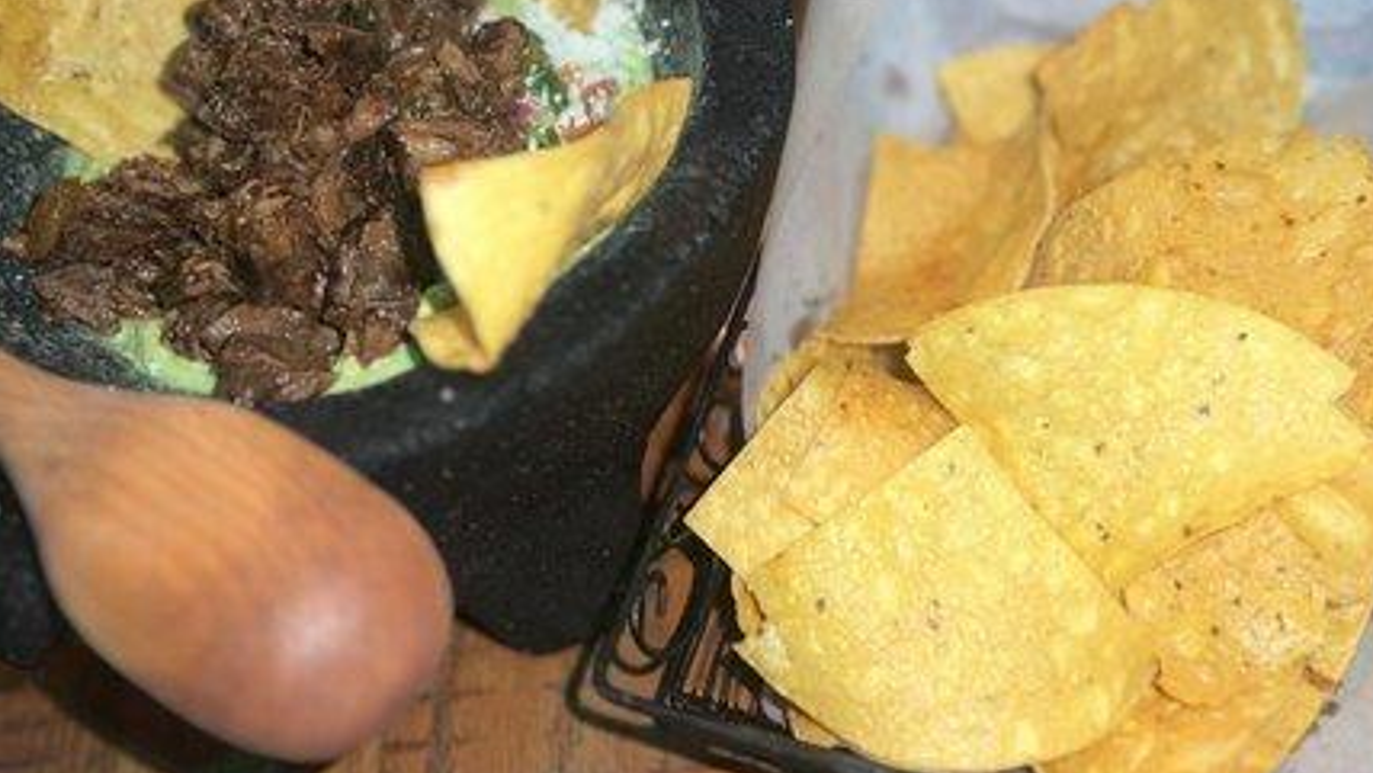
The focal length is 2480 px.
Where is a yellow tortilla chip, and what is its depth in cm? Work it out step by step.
Position in the image: (1140, 412)
Endpoints: (912, 367), (1361, 450)
Span in pixels = √((1361 - 912)² + (450 - 367)²) = 457 px
True span ≈ 9.8 cm
Distance = focal length × true span / span in pixels = 2480 × 9.8 / 457 = 53.2 cm
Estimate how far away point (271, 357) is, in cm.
51.1
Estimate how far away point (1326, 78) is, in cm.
65.0
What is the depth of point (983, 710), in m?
0.51
